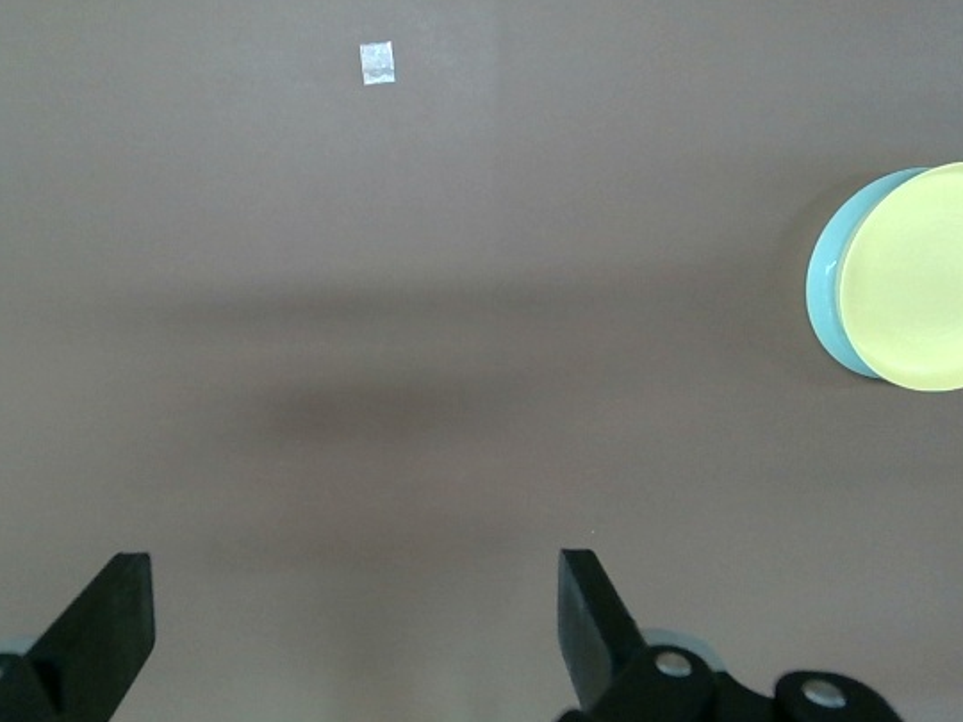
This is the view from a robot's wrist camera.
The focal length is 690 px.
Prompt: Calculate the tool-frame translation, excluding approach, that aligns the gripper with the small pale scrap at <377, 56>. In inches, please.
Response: left: 0.3 in / up: 8.6 in

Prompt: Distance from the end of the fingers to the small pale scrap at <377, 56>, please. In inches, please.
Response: approx. 17.2 in

